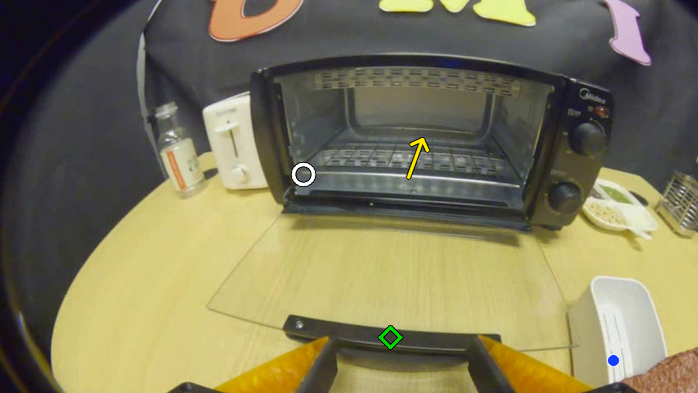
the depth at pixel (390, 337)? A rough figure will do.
Approximately 14 cm

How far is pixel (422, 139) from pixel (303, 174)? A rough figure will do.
Approximately 21 cm

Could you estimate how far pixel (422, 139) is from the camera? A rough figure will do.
Approximately 41 cm

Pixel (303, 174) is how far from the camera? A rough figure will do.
Approximately 30 cm

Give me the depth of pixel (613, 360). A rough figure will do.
Approximately 8 cm

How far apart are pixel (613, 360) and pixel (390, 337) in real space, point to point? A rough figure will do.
Approximately 18 cm

